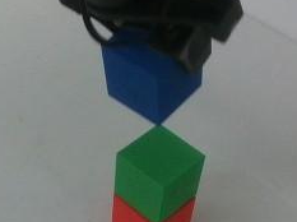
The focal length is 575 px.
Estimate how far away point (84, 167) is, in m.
0.569
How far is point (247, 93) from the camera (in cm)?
65.9
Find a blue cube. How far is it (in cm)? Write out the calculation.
Location: (148, 77)
Edges: (102, 46), (182, 103)
Apparent span = sqrt((182 - 102)^2 + (103 - 46)^2) = 98 px
Actual span: about 7.0 cm
Depth = focal length * actual span / apparent span = 575 * 7.0 / 98 = 41.1 cm
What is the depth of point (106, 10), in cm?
33.6
